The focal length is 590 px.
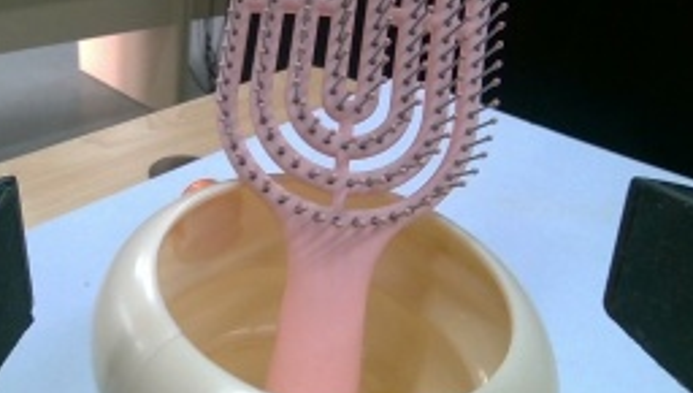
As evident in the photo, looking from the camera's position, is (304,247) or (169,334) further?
(304,247)

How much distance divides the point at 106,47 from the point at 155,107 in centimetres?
30.0

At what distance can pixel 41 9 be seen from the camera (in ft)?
4.396

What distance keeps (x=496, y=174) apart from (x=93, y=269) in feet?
0.874

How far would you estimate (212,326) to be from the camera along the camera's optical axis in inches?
6.69

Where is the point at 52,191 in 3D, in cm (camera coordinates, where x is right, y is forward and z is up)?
(-17.8, 33.5, 0.3)

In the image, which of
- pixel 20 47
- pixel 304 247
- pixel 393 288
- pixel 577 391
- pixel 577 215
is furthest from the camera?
pixel 20 47

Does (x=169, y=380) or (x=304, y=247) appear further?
(x=304, y=247)

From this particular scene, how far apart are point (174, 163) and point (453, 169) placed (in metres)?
0.280

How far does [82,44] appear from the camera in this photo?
2.044m

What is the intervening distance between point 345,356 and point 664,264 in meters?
0.080

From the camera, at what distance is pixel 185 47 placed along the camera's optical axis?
1723mm

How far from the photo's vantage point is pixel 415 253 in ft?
0.554

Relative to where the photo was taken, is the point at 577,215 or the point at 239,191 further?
the point at 577,215

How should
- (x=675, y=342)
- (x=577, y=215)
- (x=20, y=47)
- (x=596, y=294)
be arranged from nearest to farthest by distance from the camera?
1. (x=675, y=342)
2. (x=596, y=294)
3. (x=577, y=215)
4. (x=20, y=47)

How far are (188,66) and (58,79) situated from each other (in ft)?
1.953

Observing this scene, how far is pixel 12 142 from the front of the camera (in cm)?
159.5

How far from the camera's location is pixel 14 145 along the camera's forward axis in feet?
5.181

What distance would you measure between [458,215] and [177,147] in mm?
197

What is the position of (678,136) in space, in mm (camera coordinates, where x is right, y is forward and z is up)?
(308, 605, 57)

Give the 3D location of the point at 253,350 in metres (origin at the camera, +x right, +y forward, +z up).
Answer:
(-0.029, 0.180, -0.048)

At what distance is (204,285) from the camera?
0.161m

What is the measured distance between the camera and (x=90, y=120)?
178.3 cm
